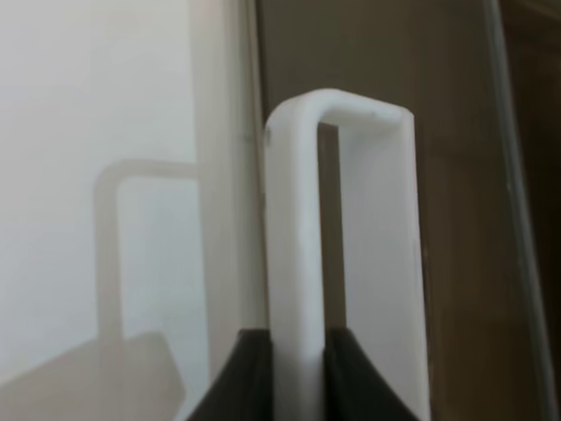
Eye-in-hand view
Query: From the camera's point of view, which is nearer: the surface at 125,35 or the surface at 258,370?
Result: the surface at 258,370
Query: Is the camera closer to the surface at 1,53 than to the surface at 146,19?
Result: yep
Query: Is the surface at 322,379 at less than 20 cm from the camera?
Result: yep
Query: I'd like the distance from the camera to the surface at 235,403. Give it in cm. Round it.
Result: about 9 cm
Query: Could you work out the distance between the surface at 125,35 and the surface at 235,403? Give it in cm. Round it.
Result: about 13 cm
